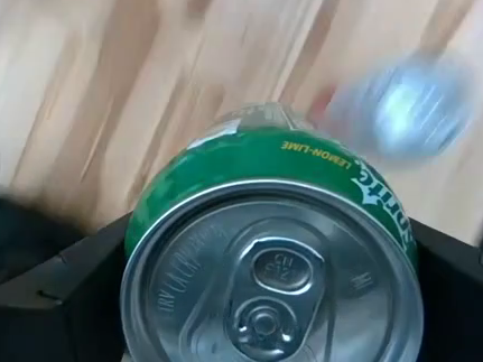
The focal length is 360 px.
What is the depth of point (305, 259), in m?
0.070
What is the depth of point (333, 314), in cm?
7.2
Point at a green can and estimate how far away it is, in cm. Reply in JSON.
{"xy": [273, 261], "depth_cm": 7.0}
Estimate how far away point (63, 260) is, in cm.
7.2
